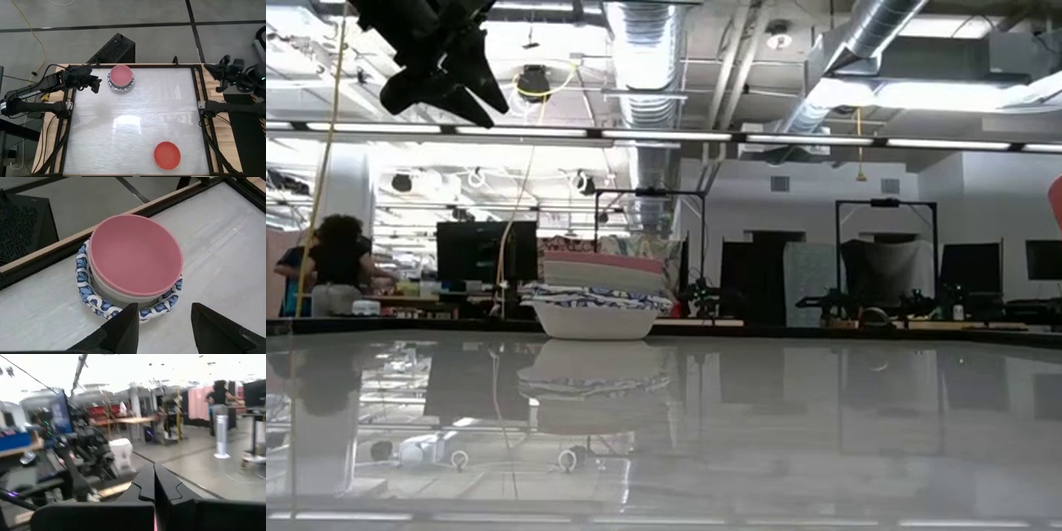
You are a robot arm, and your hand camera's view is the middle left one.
[request] Work out how far the gripper fingertips are from the pink bowl near (136,256).
[reply] Roughly 23.2cm
